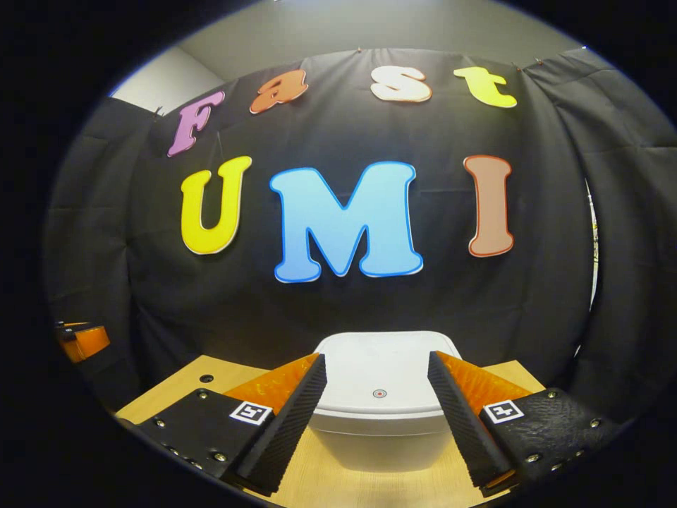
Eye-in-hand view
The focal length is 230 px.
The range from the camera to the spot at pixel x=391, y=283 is 492 mm.
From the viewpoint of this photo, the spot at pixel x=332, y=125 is 500 mm away.
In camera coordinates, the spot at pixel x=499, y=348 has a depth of 491 mm.
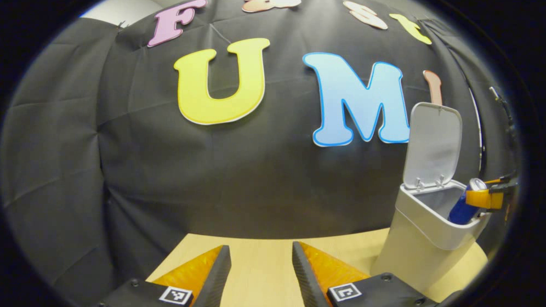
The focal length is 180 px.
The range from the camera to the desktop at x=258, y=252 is 506 mm.
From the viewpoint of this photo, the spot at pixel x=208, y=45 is 489 mm away.
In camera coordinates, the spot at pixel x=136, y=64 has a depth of 493 mm.
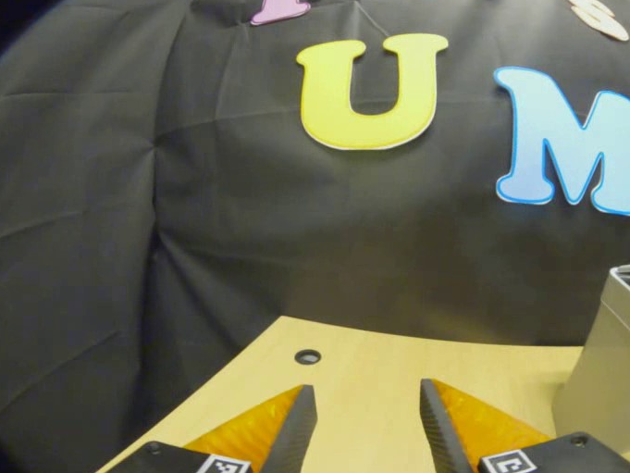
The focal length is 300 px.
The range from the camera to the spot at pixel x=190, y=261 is 849 mm.
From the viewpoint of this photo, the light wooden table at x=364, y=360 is 587 mm away.
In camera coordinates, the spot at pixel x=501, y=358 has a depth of 524 mm.
